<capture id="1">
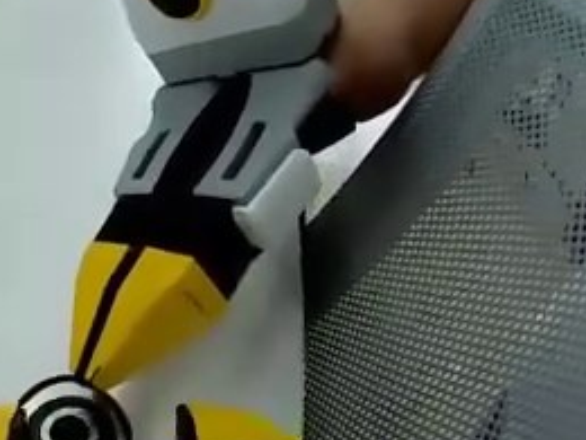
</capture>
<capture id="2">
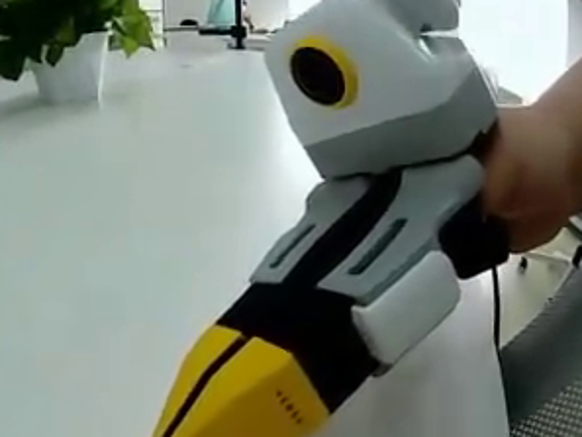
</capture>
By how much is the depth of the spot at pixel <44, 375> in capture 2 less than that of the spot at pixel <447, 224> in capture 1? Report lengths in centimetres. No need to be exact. 6 cm
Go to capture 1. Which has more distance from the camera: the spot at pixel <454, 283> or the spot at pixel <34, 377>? the spot at pixel <454, 283>
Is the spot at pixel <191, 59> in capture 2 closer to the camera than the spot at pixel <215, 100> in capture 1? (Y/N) N
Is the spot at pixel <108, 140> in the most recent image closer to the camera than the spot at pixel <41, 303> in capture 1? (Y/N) N
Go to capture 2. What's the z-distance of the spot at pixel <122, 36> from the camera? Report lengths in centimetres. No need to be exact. 63 cm
